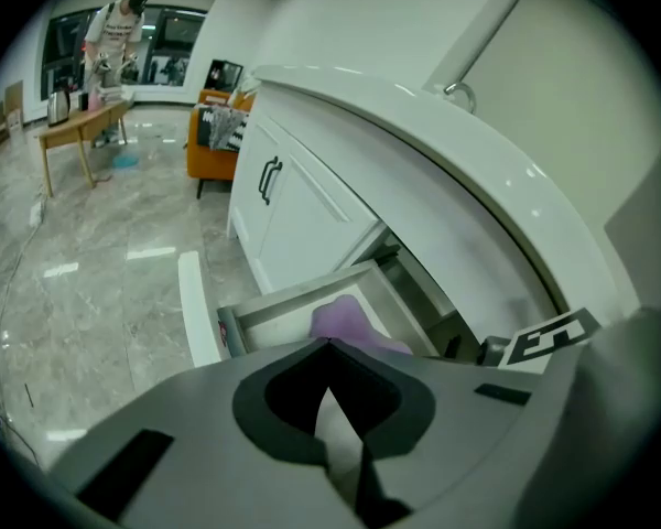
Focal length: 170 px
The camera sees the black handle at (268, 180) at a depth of 0.361m.
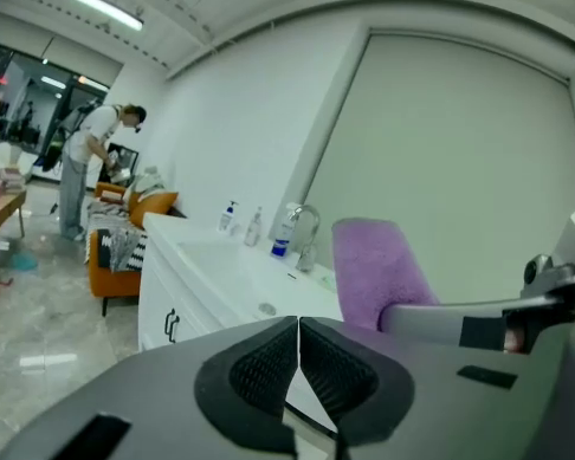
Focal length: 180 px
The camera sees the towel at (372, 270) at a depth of 0.117m.
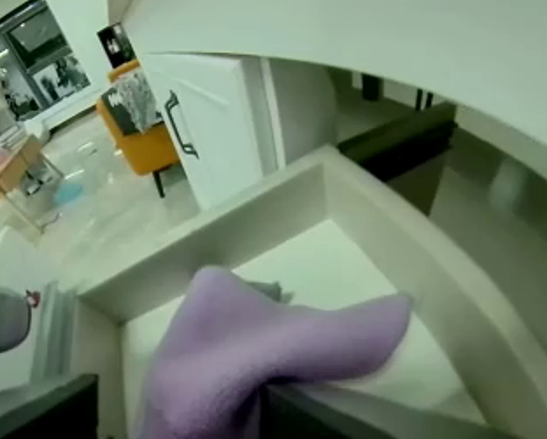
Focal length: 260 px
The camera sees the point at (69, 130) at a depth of 2.846m.
